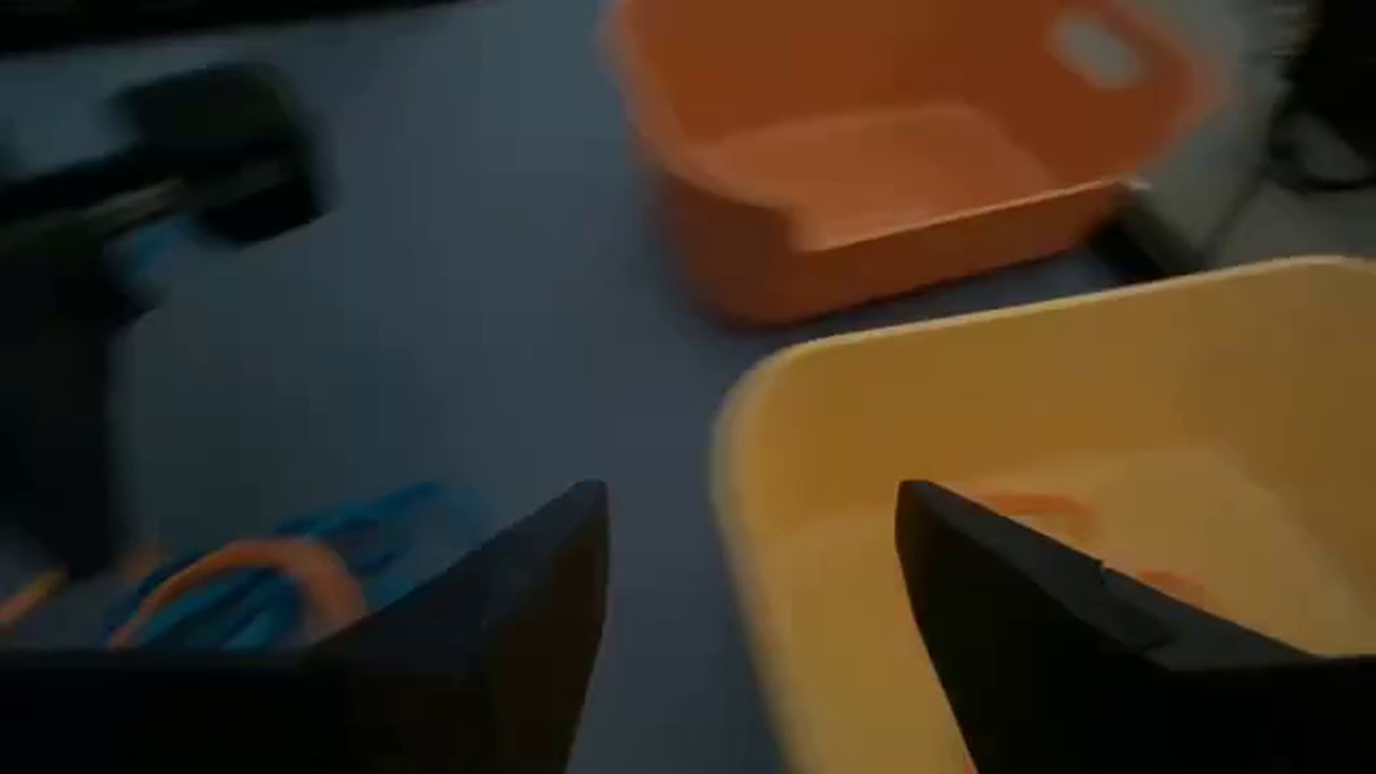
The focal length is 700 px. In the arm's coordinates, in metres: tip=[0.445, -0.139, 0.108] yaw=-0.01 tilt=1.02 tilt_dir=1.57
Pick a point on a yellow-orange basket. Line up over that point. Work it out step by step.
Yellow-orange basket: at (1119, 409)
Spot straight below the gripper: (734, 696)
Error right in the picture ≈ 0.120 m
Error up in the picture ≈ 0.075 m
Picture right, in the arm's axes = (cos(yaw), sin(yaw)) = (cos(-0.01), sin(-0.01)) = (1.000, -0.010)
Picture up, in the arm's axes = (-sin(yaw), cos(yaw)) = (0.010, 1.000)
Move = error right × picture right + error up × picture up = 0.120 × (1.000, -0.010) + 0.075 × (0.010, 1.000) = (0.121, 0.074) m
Goal = tip + move = (0.445, -0.139) + (0.121, 0.074) = (0.566, -0.065) m
Distance to move = √(0.121² + 0.074²) = 0.142 m
Lined up before moving (within 0.02 m)? 0.142 ≥ 0.02, so no
